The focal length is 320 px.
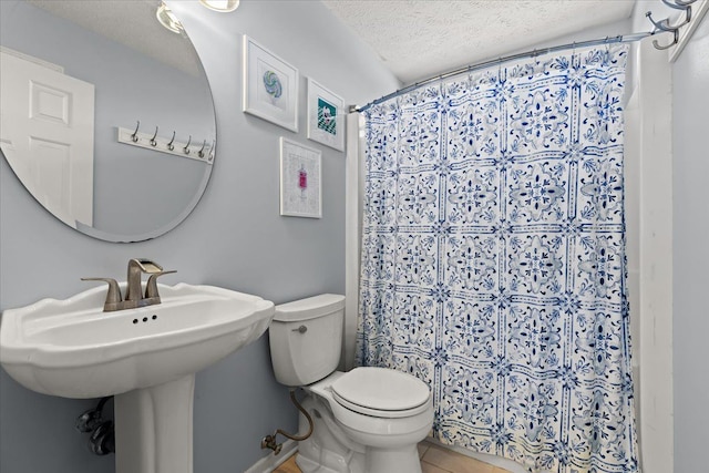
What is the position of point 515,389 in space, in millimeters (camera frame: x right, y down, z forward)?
(754, 715, 1492)

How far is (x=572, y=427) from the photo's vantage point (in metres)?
1.37

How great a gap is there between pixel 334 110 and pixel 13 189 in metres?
1.47

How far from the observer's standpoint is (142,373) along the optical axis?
27.6 inches

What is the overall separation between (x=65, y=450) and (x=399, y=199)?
1.62 metres

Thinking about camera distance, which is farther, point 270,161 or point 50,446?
point 270,161

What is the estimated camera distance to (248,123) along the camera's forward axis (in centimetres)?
141

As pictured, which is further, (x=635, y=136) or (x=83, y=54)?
(x=635, y=136)

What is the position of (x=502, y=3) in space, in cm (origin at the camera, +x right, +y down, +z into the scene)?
(86, -135, 185)

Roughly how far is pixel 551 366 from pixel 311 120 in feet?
5.51

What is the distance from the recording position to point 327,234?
6.22ft

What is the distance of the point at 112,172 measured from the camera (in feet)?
3.28

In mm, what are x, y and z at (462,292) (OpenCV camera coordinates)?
(543, 284, 1604)

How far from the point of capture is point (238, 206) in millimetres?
1379

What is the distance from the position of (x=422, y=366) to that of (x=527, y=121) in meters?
1.32

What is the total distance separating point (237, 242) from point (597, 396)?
1.65 metres

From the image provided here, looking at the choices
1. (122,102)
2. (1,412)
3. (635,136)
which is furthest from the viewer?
(635,136)

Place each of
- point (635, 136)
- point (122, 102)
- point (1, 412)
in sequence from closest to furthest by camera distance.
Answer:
point (1, 412) < point (122, 102) < point (635, 136)

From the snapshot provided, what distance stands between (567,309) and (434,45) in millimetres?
1907

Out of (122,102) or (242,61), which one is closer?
(122,102)

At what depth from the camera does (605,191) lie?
1.31m

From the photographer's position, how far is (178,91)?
1.16 metres

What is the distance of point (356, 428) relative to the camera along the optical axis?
131 centimetres
